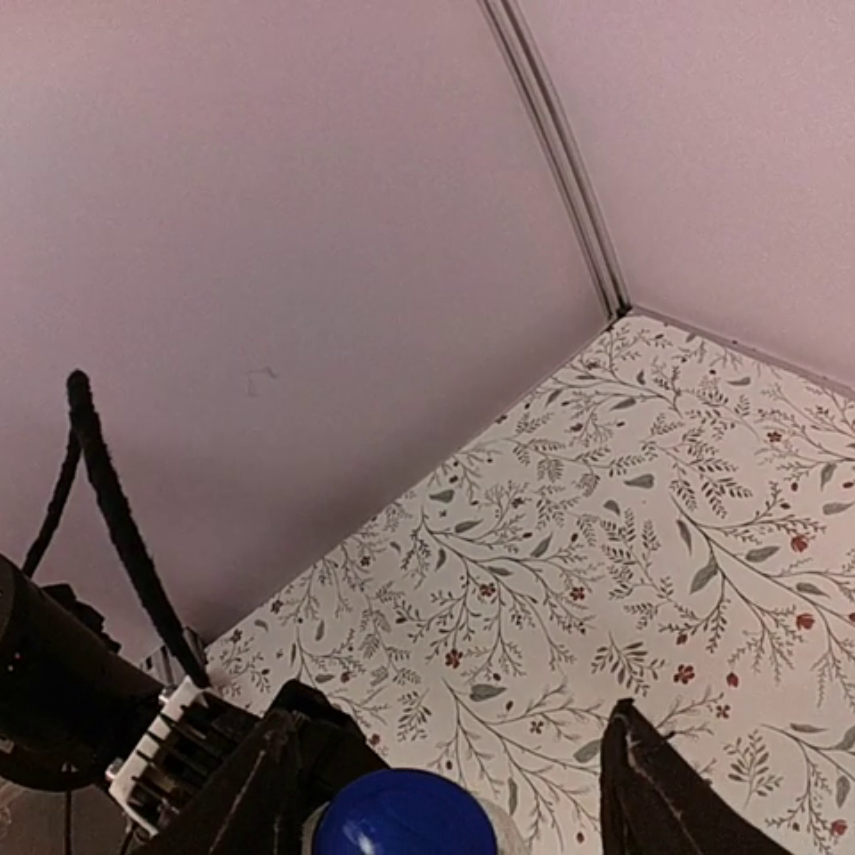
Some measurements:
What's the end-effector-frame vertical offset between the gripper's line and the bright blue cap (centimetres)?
Jog 0.3 centimeters down.
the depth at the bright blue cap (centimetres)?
It's about 8.3 centimeters away.
